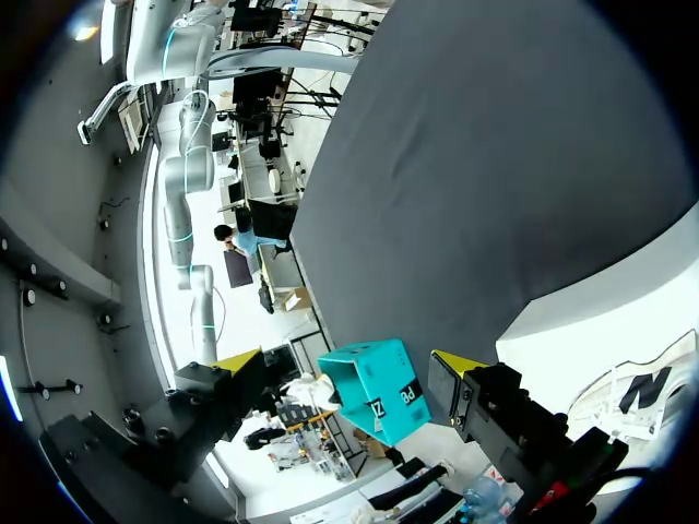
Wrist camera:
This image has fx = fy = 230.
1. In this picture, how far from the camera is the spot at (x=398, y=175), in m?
Approximately 0.47 m.
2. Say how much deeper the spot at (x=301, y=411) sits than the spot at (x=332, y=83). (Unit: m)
Approximately 0.73 m.
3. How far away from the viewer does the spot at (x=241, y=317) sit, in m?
Approximately 3.08 m.
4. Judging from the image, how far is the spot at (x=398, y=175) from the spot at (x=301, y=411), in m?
Approximately 2.98 m.
